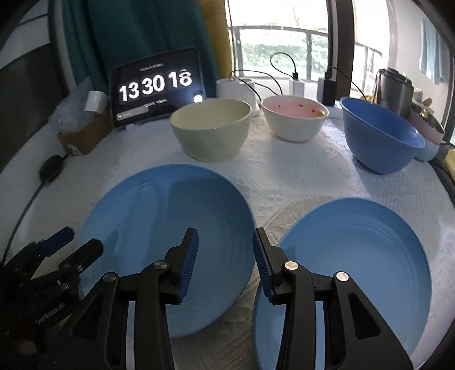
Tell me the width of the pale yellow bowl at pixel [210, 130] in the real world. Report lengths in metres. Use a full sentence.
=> The pale yellow bowl at pixel [210, 130] is roughly 0.096 metres across.
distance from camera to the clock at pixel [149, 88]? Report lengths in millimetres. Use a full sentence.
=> Along the camera's viewing axis, the clock at pixel [149, 88] is 353 millimetres out.
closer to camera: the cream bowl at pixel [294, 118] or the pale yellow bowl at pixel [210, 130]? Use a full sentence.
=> The cream bowl at pixel [294, 118] and the pale yellow bowl at pixel [210, 130] differ in depth, and the closer of them is the pale yellow bowl.
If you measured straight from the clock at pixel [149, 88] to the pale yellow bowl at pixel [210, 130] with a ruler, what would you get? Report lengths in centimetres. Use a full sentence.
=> The segment joining the clock at pixel [149, 88] and the pale yellow bowl at pixel [210, 130] has a length of 29.3 centimetres.
